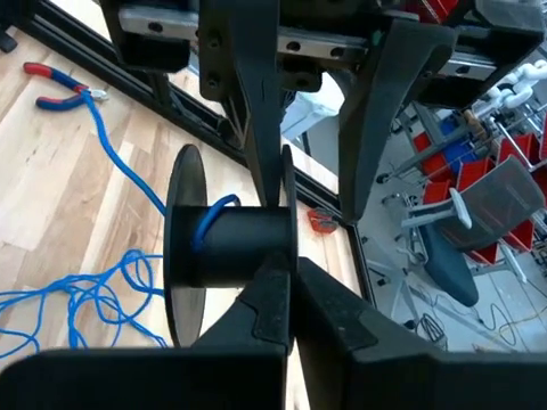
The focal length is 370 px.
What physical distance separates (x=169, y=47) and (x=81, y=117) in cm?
37.3

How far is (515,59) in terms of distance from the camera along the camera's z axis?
0.548 ft

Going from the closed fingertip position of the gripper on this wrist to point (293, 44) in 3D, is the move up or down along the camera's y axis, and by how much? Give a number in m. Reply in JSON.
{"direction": "up", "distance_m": 0.088}

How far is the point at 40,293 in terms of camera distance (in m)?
0.335

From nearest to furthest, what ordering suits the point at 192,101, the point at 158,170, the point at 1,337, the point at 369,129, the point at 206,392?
the point at 206,392 < the point at 369,129 < the point at 1,337 < the point at 158,170 < the point at 192,101

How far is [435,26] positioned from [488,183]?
2307 millimetres

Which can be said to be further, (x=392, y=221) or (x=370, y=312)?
(x=392, y=221)

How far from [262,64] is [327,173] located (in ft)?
2.695

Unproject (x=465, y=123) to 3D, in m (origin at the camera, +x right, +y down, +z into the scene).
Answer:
(1.642, -0.699, 3.232)

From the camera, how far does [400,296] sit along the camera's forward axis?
7.845 ft

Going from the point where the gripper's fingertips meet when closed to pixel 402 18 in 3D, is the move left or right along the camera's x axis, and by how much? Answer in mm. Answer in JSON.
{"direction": "right", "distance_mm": 45}

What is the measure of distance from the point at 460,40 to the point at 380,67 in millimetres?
49

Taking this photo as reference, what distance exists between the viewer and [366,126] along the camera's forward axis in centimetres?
14.4

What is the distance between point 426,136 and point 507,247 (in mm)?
1550

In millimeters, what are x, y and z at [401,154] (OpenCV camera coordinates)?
(1321, -526, 3885)

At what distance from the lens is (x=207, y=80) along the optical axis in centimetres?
15.7

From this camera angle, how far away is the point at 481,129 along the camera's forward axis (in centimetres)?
315.8

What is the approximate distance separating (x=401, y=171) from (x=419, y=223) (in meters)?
1.515

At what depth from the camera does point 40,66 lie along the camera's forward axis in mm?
461

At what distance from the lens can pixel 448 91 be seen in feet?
0.629

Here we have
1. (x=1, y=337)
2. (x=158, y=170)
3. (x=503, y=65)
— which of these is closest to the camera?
(x=503, y=65)

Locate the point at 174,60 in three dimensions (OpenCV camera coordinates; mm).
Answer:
(-47, -69, 174)

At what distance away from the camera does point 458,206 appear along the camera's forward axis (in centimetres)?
191.4

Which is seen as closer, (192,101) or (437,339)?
(192,101)

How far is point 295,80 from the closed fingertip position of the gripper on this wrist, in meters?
0.109

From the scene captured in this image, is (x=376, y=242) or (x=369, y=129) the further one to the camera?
(x=376, y=242)

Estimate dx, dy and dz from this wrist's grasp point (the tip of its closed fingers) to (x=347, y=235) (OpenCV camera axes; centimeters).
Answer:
(16.0, 5.0, 73.7)
